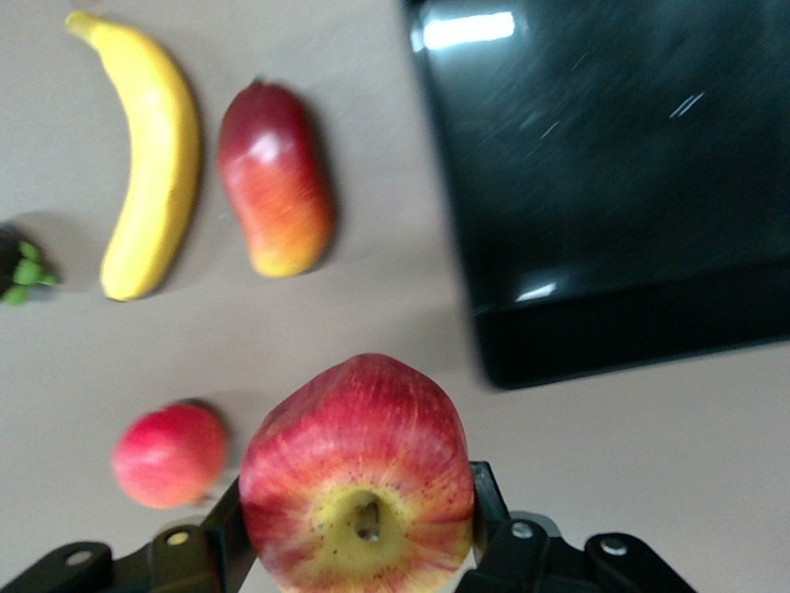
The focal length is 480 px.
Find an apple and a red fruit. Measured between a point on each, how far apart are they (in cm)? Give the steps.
Apple: at (358, 484), depth ≈ 11.6 cm
Red fruit: at (170, 454), depth ≈ 35.0 cm
Offset across the image ≈ 17.2 cm
Depth offset = 35.0 − 11.6 = 23.4 cm
Straight-line distance = √(offset across the image² + depth offset²) = √(17.2² + 23.4²) = 29.0 cm
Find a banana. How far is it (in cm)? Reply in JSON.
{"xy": [149, 83], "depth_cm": 29.7}
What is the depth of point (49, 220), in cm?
36.1
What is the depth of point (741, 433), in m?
0.367
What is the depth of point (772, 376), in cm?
35.0
